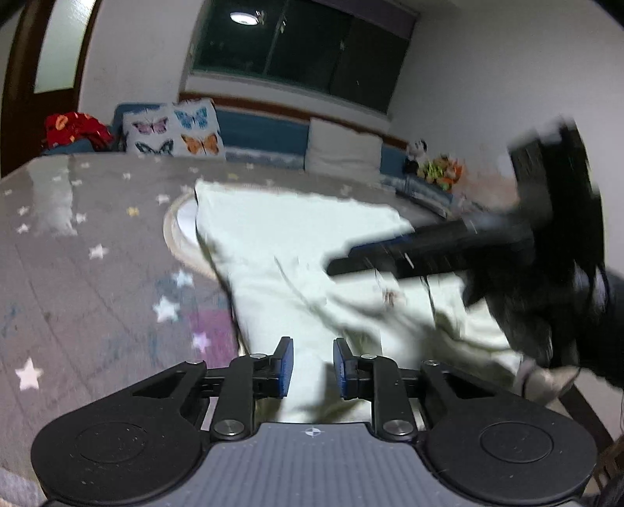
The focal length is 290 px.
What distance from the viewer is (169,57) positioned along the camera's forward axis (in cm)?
135.2

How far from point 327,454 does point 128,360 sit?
17.2cm

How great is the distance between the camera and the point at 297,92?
89.18 inches

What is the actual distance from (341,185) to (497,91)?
187.1 cm

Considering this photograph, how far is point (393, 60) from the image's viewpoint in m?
2.386

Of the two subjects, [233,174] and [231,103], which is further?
[231,103]

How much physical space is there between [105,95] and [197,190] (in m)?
1.884

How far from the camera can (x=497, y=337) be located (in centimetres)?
28.6

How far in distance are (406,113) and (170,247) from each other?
2872 mm

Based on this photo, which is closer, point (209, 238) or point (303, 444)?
point (303, 444)

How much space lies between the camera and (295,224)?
41.4 centimetres

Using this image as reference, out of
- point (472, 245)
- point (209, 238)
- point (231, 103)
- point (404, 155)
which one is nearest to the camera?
point (472, 245)

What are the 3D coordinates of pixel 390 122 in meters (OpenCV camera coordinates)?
(0.797, -1.601, 2.689)

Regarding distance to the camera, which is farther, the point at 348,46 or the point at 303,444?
the point at 348,46

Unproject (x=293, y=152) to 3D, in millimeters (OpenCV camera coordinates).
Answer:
(-152, -859, 1918)

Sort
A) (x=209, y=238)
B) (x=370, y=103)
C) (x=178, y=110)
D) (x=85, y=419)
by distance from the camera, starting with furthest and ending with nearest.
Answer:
(x=370, y=103) → (x=178, y=110) → (x=209, y=238) → (x=85, y=419)

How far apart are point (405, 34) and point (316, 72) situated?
1.137 metres

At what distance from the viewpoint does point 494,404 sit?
0.204 feet

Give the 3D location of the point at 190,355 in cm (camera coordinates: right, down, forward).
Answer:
(-8.8, 5.7, 18.7)

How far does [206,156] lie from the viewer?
1.478 metres

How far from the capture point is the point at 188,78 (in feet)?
6.179

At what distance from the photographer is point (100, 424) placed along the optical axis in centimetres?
5.0

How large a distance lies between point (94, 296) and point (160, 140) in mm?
1499
